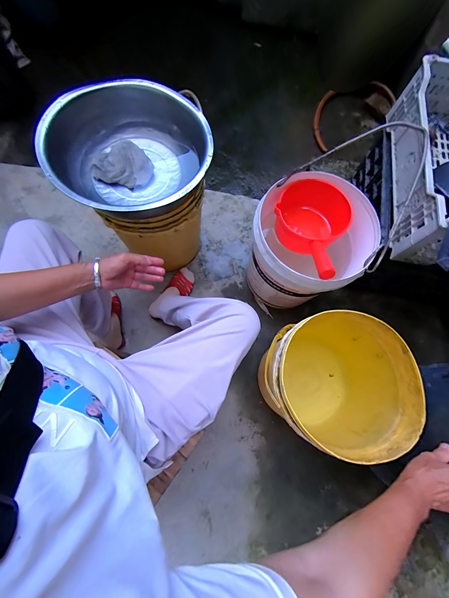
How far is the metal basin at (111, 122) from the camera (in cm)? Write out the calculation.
Edge pixels: (33, 145), (214, 145)
Real size ≈ 42.6 cm
Size in the image = 214 − 33 = 181 px
Focal length ≈ 250 px
Distance = focal length × real size ÷ size in the image = 250 × 42.6 ÷ 181 = 58.8 cm
